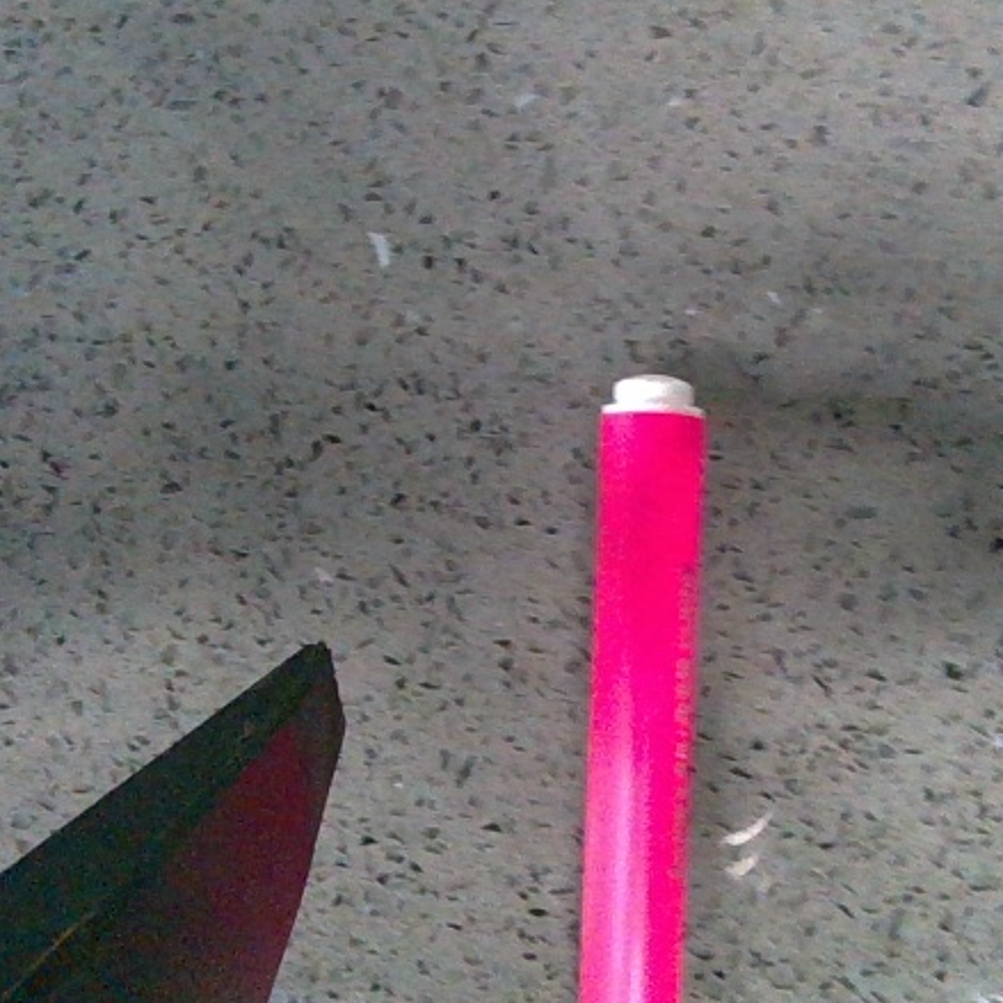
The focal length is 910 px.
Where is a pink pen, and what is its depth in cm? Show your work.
Location: (654, 432)
Opposite edges: (592, 691), (692, 694)
Size in the image = √((692 − 592)² + (694 − 691)²) = 100 px
Real size ≈ 1.5 cm
Distance from the camera = focal length × real size ÷ size in the image = 910 × 1.5 ÷ 100 = 13.7 cm
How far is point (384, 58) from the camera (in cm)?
15.1
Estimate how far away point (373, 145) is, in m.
0.15
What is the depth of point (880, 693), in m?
0.14
